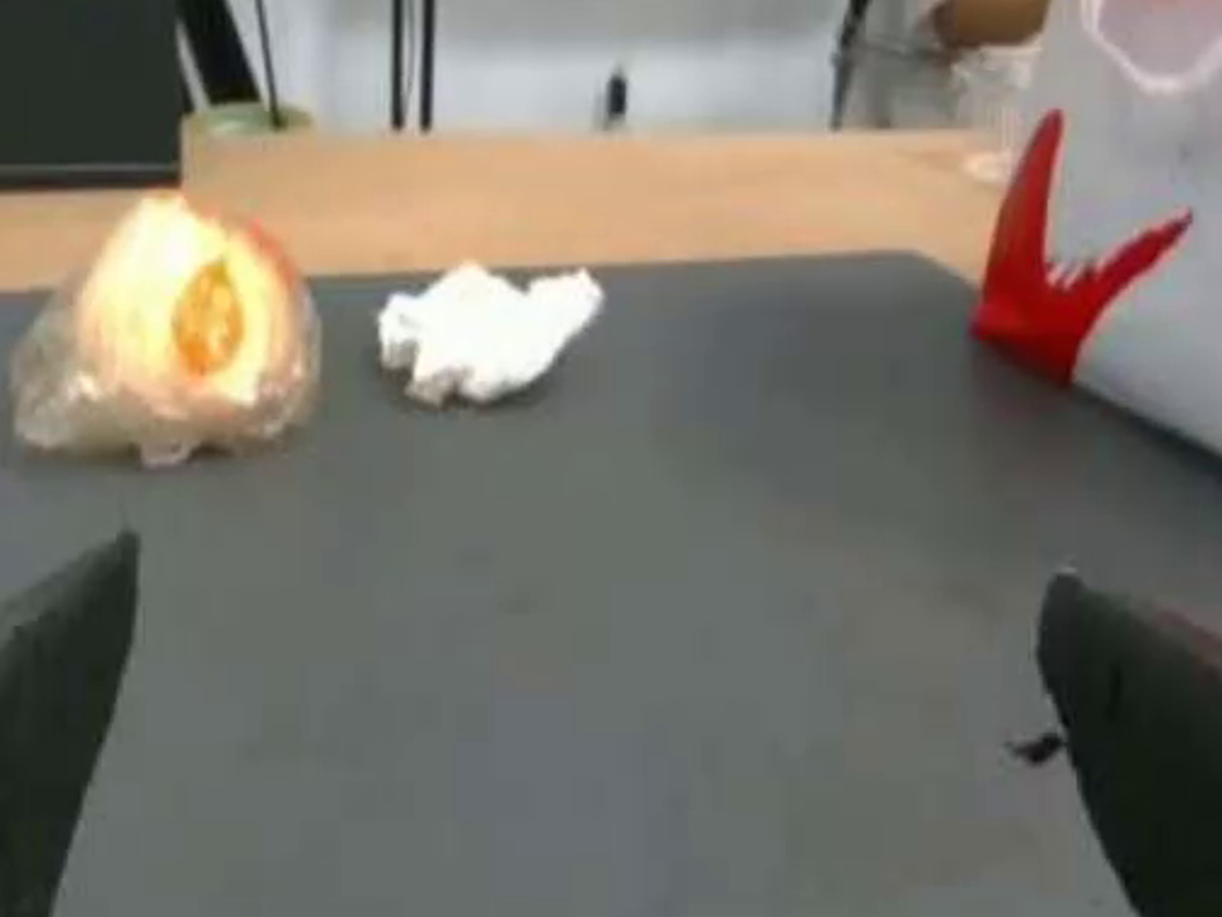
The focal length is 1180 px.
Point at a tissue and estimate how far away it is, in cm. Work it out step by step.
Pixel: (474, 335)
Edges: (379, 334), (575, 334)
Apparent size = 575 - 379 = 196 px
Physical size ≈ 7.5 cm
Depth = focal length × physical size / apparent size = 1180 × 7.5 / 196 = 45.2 cm
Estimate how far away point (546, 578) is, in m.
0.351
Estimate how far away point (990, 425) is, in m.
0.467
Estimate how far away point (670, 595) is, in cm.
34.8
